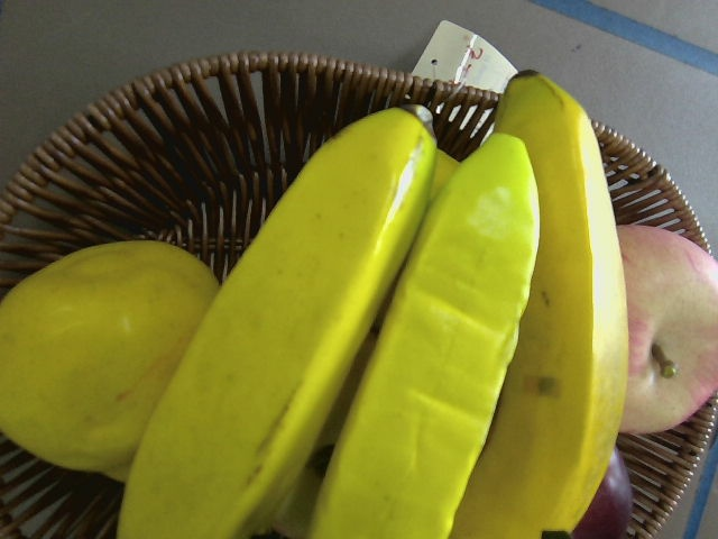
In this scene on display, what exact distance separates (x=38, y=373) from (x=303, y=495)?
0.252 feet

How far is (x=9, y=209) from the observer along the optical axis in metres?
0.163

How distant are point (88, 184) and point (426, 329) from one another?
131 mm

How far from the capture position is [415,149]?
0.136 metres

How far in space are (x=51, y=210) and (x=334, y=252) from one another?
0.110m

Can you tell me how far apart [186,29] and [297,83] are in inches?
2.40

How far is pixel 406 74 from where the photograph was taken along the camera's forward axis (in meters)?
0.186

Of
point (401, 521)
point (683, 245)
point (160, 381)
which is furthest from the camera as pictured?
point (683, 245)

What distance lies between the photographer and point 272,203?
21.4 cm

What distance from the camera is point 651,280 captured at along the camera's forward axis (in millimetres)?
181

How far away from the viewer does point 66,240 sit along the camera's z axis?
183 millimetres

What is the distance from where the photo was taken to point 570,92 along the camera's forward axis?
250 mm

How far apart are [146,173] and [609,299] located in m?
0.161

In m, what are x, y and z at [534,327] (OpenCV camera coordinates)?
(0.053, 0.018, 0.158)

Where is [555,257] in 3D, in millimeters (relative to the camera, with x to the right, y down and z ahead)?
(59, -3, 156)

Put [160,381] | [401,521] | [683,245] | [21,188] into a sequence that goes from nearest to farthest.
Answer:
[401,521]
[160,381]
[21,188]
[683,245]

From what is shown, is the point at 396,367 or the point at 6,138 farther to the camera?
the point at 6,138

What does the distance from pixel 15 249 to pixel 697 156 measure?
1.030 ft

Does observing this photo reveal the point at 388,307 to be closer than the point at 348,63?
Yes

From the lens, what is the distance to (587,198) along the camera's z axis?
0.156 meters

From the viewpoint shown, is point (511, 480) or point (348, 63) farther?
point (348, 63)

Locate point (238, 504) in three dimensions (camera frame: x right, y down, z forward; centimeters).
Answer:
(-2.9, 5.6, 12.3)

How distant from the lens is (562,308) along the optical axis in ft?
0.504
